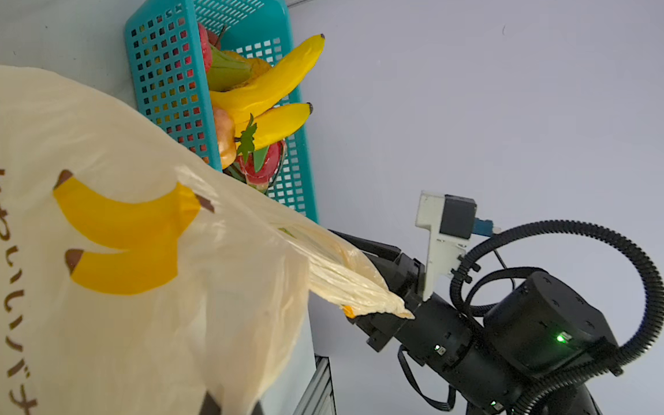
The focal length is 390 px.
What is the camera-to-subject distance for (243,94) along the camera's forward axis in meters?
0.38

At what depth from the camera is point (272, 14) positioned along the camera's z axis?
0.51 meters

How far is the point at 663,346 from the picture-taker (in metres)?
0.75

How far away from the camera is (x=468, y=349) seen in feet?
1.28

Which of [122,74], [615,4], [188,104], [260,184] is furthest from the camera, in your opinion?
[615,4]

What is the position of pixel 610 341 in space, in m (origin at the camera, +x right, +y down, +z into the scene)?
(0.202, 0.093, 0.366)

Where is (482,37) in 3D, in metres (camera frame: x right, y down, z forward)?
(0.243, -0.273, 0.728)

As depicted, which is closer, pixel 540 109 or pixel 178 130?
pixel 178 130

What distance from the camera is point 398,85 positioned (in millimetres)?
771

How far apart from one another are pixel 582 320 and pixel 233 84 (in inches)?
14.47

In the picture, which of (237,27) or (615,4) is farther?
(615,4)

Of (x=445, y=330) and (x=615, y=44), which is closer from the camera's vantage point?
(x=445, y=330)

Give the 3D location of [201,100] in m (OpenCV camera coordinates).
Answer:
(-0.111, -0.086, 0.312)

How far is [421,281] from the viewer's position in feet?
1.28

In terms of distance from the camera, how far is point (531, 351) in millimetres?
367

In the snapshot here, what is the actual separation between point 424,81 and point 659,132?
327 millimetres

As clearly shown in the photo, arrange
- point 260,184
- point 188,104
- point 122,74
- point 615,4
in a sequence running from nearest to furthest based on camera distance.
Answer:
point 188,104
point 122,74
point 260,184
point 615,4

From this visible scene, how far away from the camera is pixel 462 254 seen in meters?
0.38

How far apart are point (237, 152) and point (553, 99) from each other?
0.57 metres

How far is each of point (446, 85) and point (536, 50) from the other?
0.441ft

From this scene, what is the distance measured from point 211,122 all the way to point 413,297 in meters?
0.23

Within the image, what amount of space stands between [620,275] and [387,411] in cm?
47.2

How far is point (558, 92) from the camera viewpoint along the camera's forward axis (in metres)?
0.72
